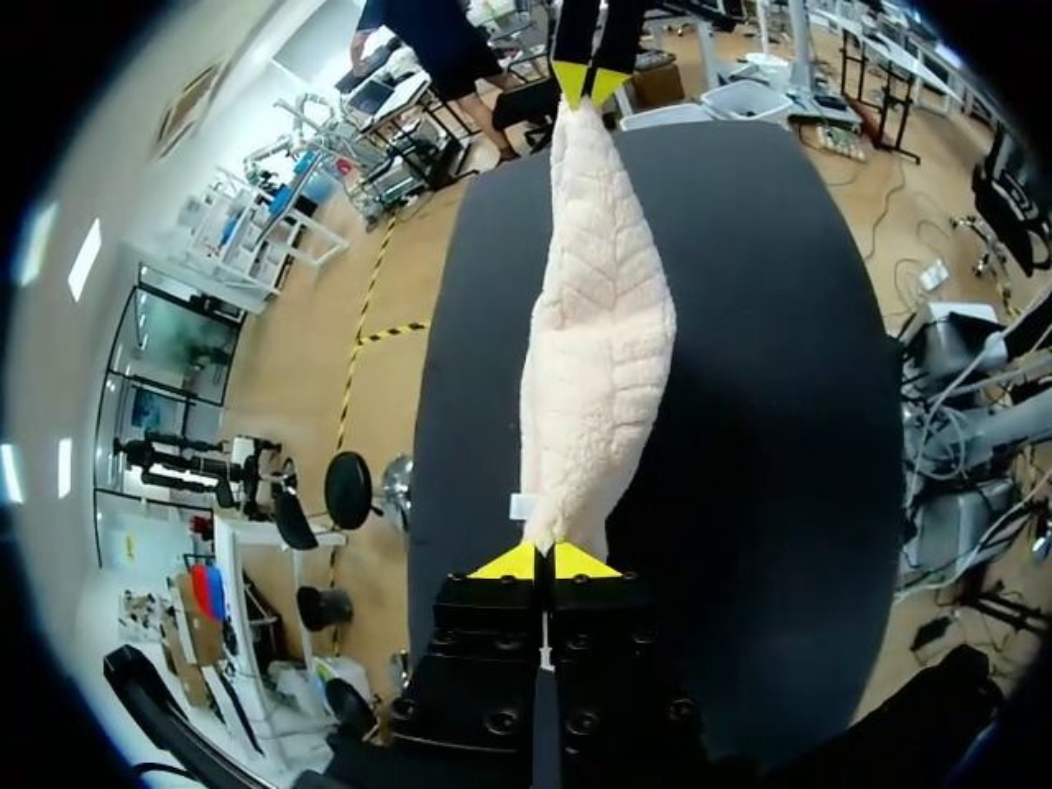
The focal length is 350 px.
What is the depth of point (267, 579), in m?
1.75
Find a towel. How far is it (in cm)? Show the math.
Position in the image: (595, 329)
Endpoints: (531, 321), (672, 339)
Apparent size = sqrt((672 - 531)^2 + (339 - 321)^2) = 142 px
Physical size ≈ 6.0 cm
Depth = focal length * physical size / apparent size = 350 * 6.0 / 142 = 14.8 cm
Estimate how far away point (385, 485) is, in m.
1.38
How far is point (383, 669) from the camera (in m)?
1.23
